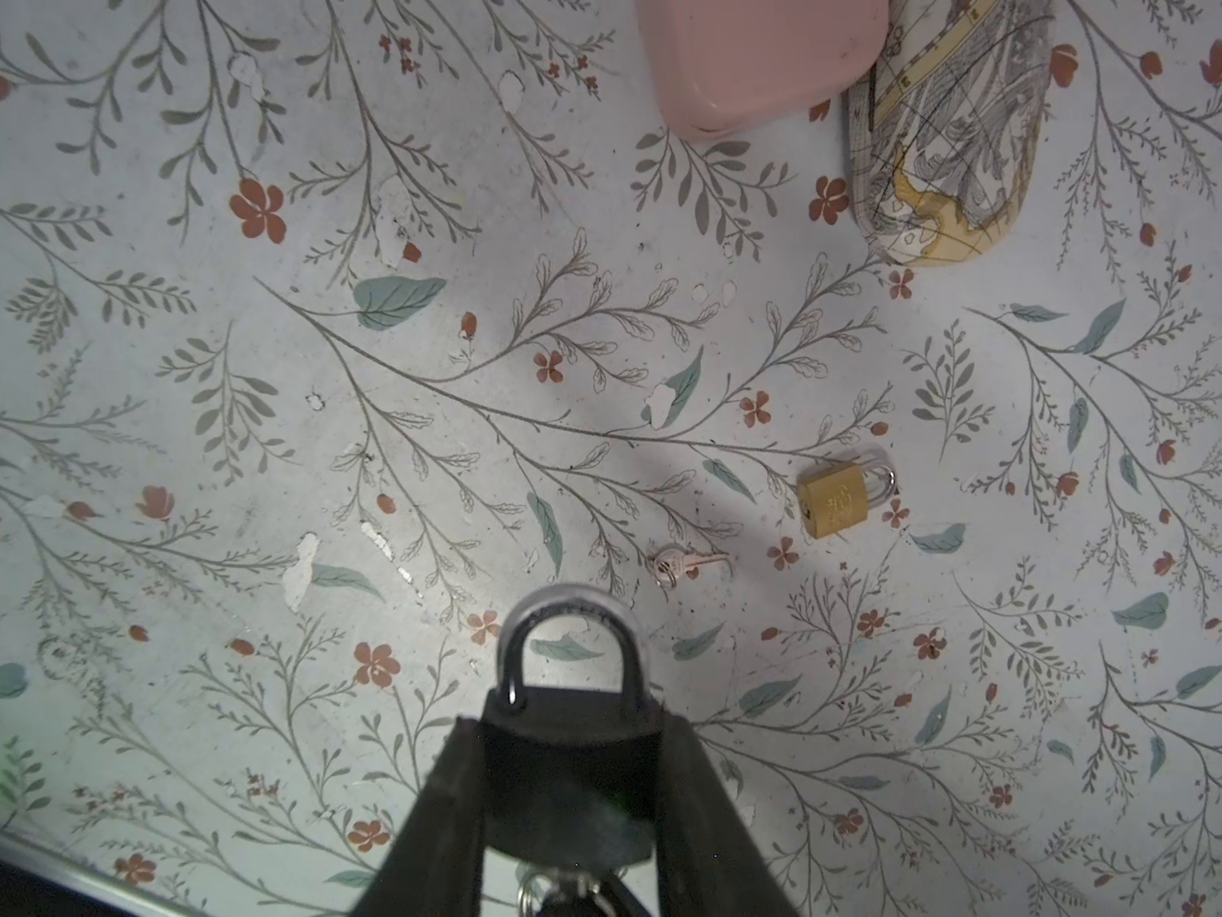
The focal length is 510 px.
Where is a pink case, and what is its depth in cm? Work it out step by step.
Location: (748, 62)
Edges: (651, 70), (867, 70)
Span in the image = 867 - 651 = 216 px
Actual span ~ 6.8 cm
Depth = focal length * actual span / span in the image = 510 * 6.8 / 216 = 16.1 cm
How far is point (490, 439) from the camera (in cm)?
19.9
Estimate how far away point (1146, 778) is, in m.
0.285
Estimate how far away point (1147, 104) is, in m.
0.209
